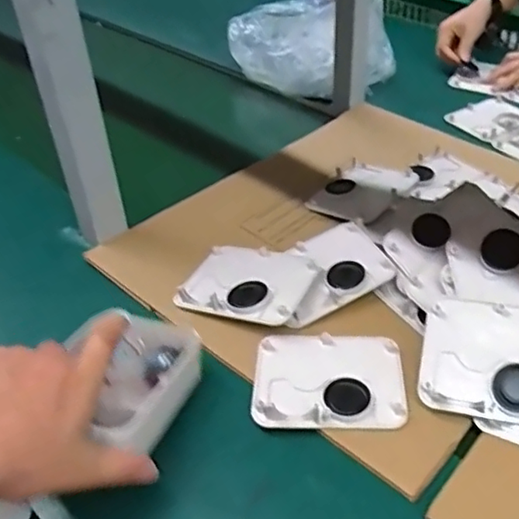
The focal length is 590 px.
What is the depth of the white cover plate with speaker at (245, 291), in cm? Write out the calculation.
Endpoints: (173, 301), (317, 269)
True span ~ 14.6 cm
Apparent span = sqrt((317 - 173)**2 + (301 - 269)**2) = 148 px
Distance from the camera = focal length * true span / apparent span = 590 * 14.6 / 148 = 58.2 cm
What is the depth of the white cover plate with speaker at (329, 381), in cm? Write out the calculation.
Endpoints: (252, 385), (404, 386)
True span ~ 13.1 cm
Apparent span = sqrt((404 - 252)**2 + (386 - 385)**2) = 152 px
Distance from the camera = focal length * true span / apparent span = 590 * 13.1 / 152 = 50.8 cm
